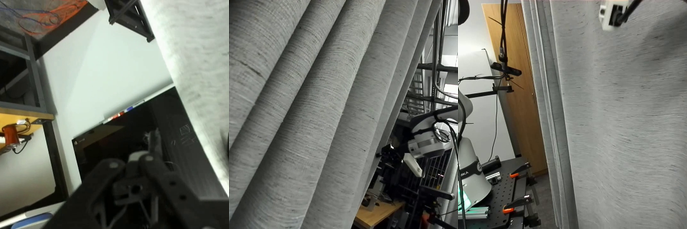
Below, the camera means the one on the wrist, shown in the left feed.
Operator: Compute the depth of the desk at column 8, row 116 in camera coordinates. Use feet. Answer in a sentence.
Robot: From where the picture was taken, the desk at column 8, row 116 is about 5.7 ft away.
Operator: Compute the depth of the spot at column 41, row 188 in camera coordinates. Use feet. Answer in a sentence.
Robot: From where the picture was taken, the spot at column 41, row 188 is about 6.7 ft away.
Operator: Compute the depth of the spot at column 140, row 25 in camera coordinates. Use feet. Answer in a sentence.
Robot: From where the picture was taken, the spot at column 140, row 25 is about 5.0 ft away.
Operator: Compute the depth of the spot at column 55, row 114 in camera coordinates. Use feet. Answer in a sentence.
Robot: From where the picture was taken, the spot at column 55, row 114 is about 6.7 ft away.
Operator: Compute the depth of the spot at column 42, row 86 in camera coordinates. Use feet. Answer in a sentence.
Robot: From where the picture was taken, the spot at column 42, row 86 is about 7.1 ft away.
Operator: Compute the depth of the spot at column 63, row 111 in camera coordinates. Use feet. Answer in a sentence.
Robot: From where the picture was taken, the spot at column 63, row 111 is about 6.6 ft away.
